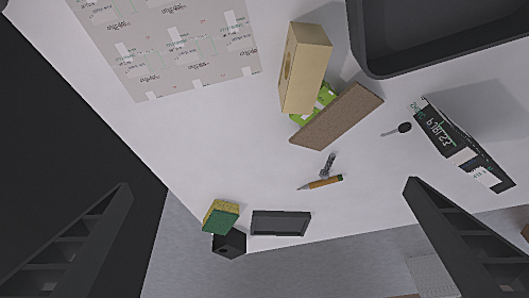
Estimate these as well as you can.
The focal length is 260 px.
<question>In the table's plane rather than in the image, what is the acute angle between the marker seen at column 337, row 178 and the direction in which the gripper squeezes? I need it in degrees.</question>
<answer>~22 deg.</answer>
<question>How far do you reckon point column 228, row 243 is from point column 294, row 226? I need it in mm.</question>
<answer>~174 millimetres.</answer>
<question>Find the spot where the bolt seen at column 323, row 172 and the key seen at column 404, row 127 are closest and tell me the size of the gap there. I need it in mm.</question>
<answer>~86 millimetres.</answer>
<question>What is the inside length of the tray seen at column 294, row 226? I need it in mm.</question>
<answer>~127 millimetres.</answer>
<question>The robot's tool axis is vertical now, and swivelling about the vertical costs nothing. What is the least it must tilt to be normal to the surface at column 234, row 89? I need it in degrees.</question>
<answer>~0 deg.</answer>
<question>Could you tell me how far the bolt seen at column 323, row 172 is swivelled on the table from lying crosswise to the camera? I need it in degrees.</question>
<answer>~82 deg.</answer>
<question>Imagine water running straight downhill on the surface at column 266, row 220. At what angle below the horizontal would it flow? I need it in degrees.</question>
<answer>~7 deg.</answer>
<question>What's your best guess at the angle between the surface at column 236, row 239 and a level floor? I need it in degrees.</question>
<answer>~90 deg.</answer>
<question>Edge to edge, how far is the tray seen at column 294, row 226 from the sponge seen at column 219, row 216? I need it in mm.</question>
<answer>~38 millimetres.</answer>
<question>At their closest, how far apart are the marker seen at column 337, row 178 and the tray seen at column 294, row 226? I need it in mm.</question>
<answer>~95 millimetres.</answer>
